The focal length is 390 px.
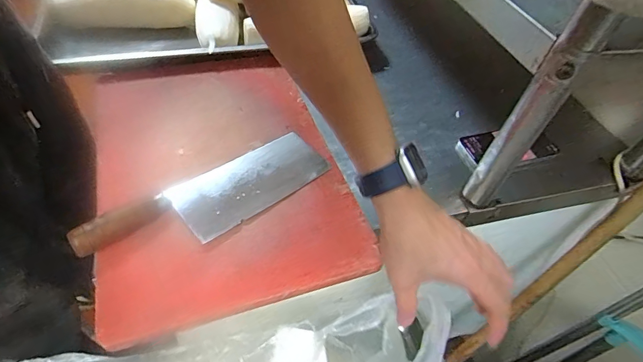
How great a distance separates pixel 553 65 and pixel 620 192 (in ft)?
1.181

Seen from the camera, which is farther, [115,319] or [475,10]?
[475,10]

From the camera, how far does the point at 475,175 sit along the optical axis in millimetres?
521

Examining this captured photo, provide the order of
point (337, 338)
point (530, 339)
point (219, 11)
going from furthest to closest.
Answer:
point (530, 339)
point (219, 11)
point (337, 338)

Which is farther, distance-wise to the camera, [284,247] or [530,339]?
[530,339]

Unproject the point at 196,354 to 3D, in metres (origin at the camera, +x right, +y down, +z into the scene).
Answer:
(-0.138, 0.189, 0.432)

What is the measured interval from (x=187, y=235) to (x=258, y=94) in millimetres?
280

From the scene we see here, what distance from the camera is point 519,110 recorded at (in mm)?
430

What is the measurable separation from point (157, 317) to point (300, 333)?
0.516ft

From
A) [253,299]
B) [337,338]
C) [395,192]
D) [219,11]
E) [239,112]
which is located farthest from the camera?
[219,11]

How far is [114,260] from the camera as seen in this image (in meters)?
0.407

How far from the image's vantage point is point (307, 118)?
0.602 m

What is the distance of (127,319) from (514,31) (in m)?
0.499

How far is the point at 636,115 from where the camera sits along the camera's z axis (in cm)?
64.8

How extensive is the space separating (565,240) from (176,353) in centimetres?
70.3

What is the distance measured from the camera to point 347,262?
1.435 feet

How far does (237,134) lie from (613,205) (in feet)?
1.973

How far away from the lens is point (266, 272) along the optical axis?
414mm

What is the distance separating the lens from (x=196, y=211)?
45.1 centimetres

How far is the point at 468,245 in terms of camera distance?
0.349 metres

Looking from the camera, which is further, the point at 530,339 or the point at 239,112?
the point at 530,339

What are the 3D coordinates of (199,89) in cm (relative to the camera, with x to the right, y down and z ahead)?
(-19.8, -14.9, 62.7)

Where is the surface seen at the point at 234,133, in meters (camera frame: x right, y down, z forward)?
(-0.126, -0.068, 0.562)
